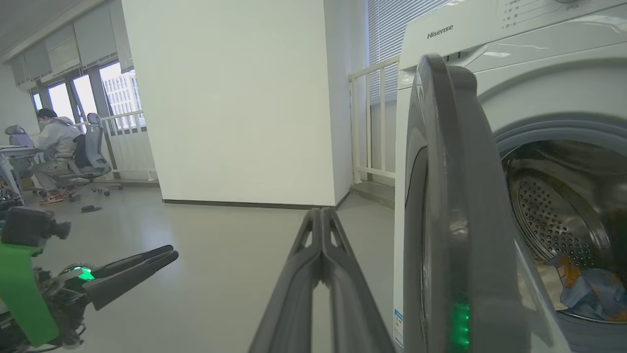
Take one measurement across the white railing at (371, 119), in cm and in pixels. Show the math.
True span ~ 71.7 cm
Edge pixels: (370, 173), (374, 65)
Apparent span = sqrt((374 - 370)**2 + (173 - 65)**2) = 108 px
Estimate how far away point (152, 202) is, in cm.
215.4
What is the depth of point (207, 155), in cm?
184.8
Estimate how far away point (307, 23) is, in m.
1.387
